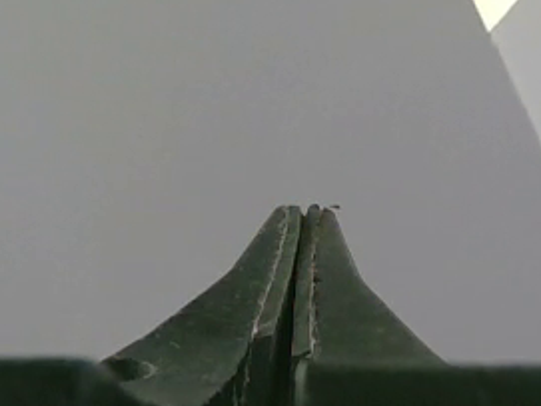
Give me the range from the camera to the point at 178,1. I need it in m.
approx. 0.806 metres
Tell me how far into the scene the point at 344,99 sits, measured from the camera. I need it in m.
approx. 0.777 metres
What's the depth of the point at 502,261 in this frame? I need it in m.
approx. 0.744 metres
The point at 252,289 vs the point at 254,353, which is nearer the lens?
the point at 254,353
In three-dimensional space, how far apart are the point at 178,1 and the point at 252,289? I need it in m.
approx. 0.742 metres
